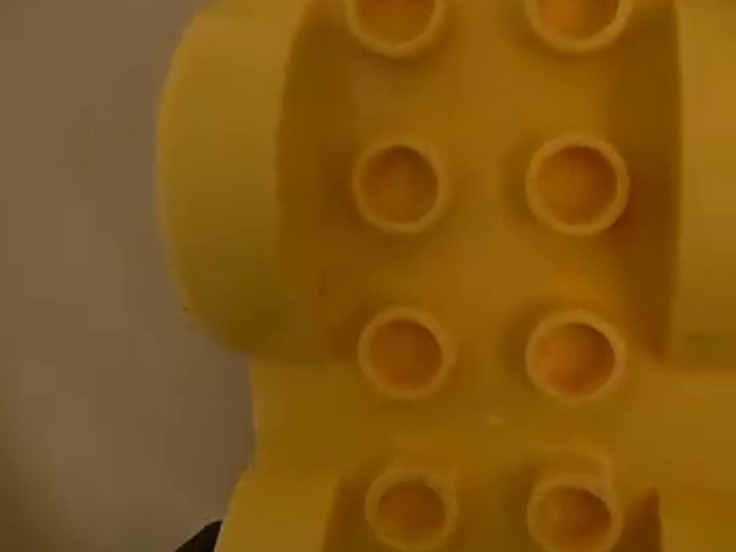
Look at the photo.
The distance between the lens and the point at (561, 92) is 0.07 meters.
The 3D distance between the point at (403, 550) and the point at (561, 92) comes to 0.05 meters.
The range from the camera to the point at (403, 550) is 0.08 meters.
The point at (460, 201) sits 0.07 meters from the camera.
The point at (284, 548) has a depth from the camera of 0.07 meters.
The picture puts the point at (453, 92) at a depth of 0.07 meters.
The point at (579, 132) appears at a camera distance of 0.07 meters.
